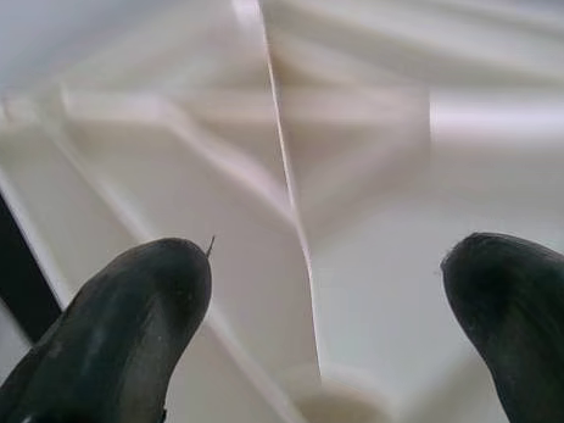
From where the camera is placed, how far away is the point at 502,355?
79 mm

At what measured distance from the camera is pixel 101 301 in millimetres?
69

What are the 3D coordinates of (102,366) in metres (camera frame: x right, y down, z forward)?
(-0.022, 0.019, 0.060)

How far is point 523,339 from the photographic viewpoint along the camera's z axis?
0.239 ft

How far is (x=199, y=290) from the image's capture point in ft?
0.309

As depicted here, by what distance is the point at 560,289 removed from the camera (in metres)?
0.068

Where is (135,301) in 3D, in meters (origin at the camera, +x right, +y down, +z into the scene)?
(-0.021, 0.013, 0.071)

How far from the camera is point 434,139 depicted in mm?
268

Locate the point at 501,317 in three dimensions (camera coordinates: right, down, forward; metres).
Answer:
(0.036, 0.017, 0.080)

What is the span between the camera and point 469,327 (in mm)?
91

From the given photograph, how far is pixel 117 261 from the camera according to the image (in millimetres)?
83

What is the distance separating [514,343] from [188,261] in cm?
5.7

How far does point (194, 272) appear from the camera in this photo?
0.300 ft
